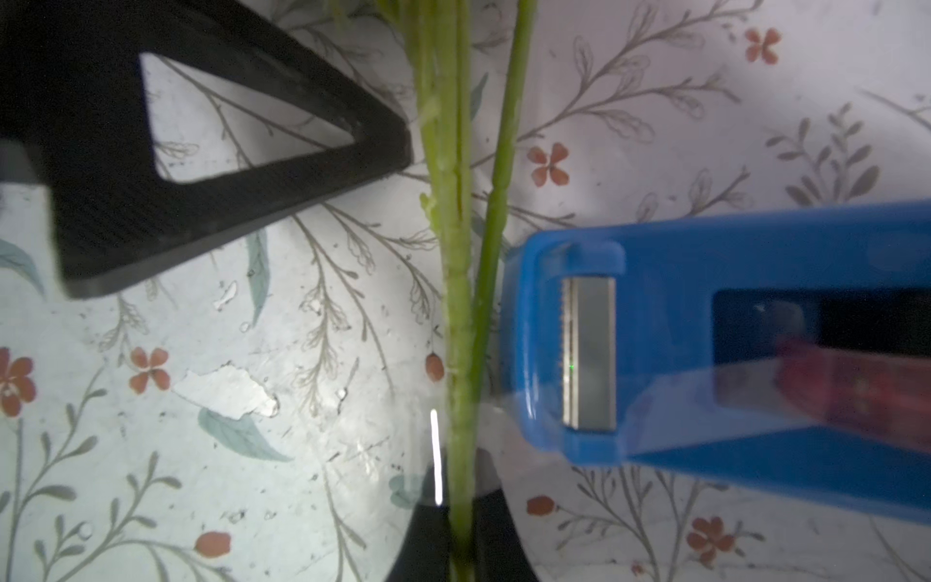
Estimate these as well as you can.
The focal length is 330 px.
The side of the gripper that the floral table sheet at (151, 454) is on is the left.
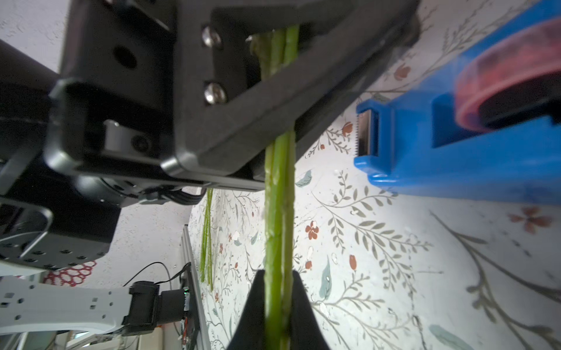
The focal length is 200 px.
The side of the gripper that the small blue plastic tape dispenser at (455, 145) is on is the right.
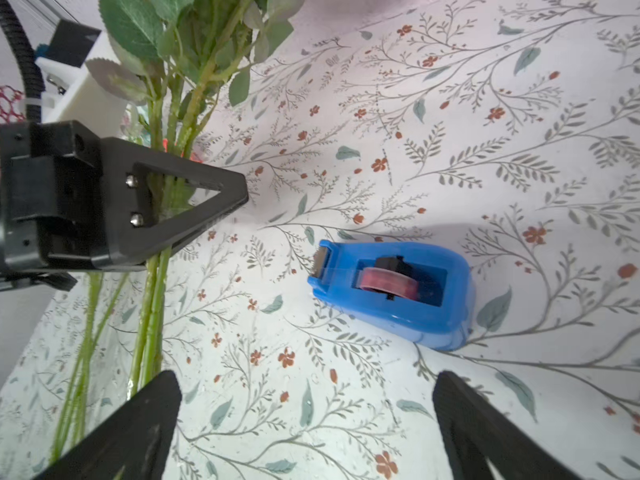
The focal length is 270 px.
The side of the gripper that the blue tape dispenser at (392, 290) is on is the right.
